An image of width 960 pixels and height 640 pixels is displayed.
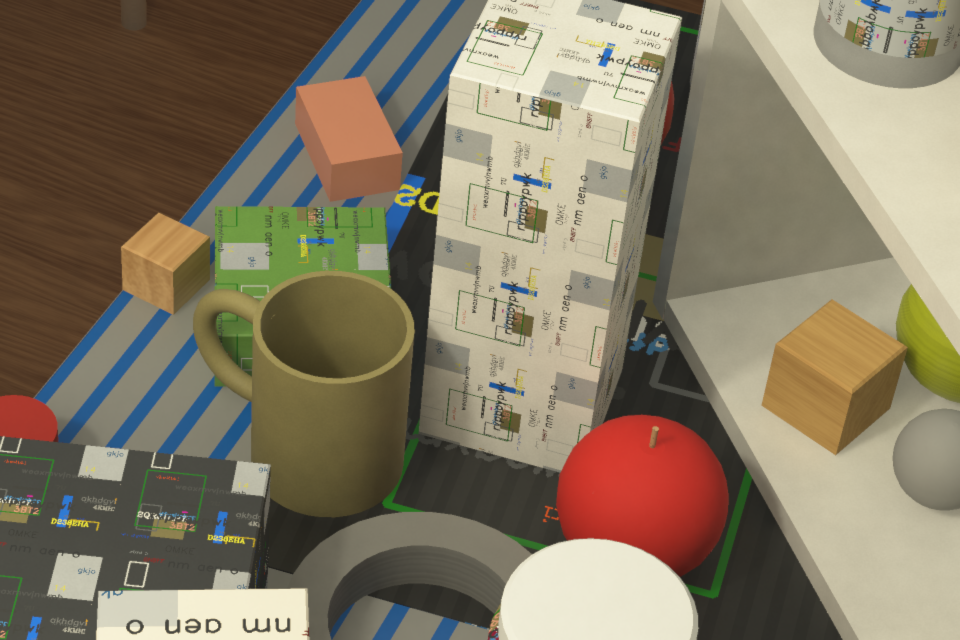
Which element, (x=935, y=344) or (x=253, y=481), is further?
(x=935, y=344)

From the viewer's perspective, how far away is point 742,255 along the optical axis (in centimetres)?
108.8

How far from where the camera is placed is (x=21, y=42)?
261.2cm

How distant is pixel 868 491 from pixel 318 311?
24.6 centimetres

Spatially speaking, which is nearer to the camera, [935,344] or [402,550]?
[402,550]

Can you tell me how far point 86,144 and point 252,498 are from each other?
1651 millimetres

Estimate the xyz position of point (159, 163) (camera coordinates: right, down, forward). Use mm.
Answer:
(-334, -163, 2486)

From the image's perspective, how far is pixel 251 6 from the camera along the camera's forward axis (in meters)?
2.690

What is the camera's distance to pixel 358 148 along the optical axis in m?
1.136

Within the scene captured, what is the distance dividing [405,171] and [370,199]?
2.7cm

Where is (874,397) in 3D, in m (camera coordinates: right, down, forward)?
(0.170, 0.033, 1.027)

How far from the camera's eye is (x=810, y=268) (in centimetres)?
111.1

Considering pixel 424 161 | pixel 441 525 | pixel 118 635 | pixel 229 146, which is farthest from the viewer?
pixel 229 146

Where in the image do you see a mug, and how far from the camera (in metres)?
(314, 418), 0.957 metres

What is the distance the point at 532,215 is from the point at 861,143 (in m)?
0.131

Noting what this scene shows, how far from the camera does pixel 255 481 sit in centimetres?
90.6

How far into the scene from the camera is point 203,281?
1.091 m

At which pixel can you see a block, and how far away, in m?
(348, 138), 1.140 m

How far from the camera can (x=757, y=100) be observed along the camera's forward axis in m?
1.022
